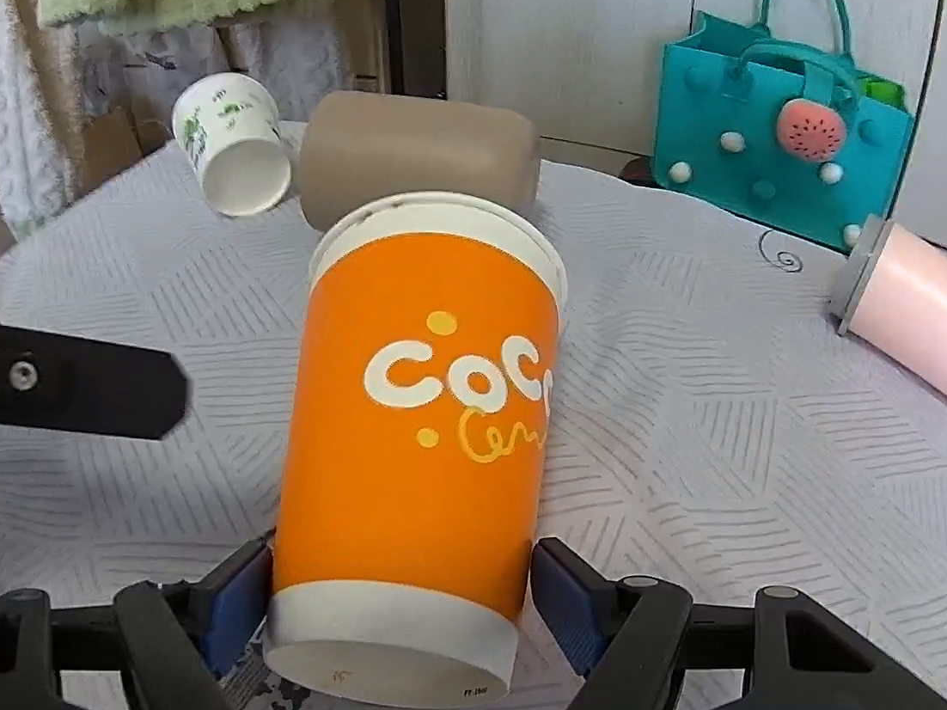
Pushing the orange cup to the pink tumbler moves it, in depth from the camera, farther
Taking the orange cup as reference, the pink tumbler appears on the right side in the photo.
